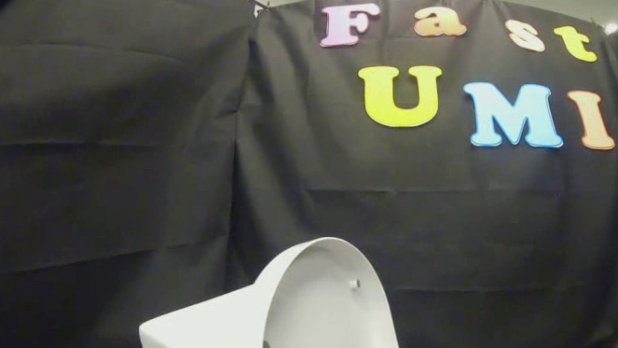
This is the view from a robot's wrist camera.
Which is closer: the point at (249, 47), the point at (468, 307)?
the point at (468, 307)

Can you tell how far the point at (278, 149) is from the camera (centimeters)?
approximately 120.6 cm

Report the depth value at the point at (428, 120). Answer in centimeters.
approximately 105.5 cm

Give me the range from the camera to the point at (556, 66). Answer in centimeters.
approximately 89.3 cm

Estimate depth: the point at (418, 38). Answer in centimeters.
approximately 118.7 cm

